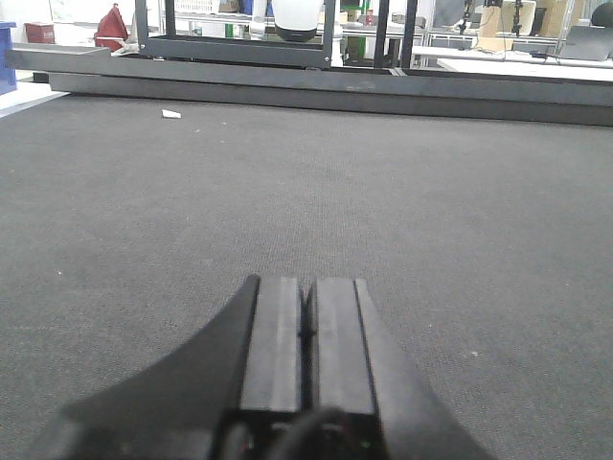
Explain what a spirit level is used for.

A spirit level is used to check whether a surface is perfectly horizontal or vertical.

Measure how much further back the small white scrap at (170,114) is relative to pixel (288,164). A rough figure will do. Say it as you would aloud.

Two hundred seven millimetres.

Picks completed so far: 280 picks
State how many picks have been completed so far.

So far, 280 picks have been completed.

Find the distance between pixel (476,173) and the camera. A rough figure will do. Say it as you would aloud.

Six hundred fifty-five millimetres.

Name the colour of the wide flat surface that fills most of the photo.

The wide flat surface is dark grey.

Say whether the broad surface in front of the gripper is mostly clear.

Yes, mostly clear.

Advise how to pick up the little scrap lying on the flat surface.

Pinch it gently by an edge, since it is thin and lies nearly flat.

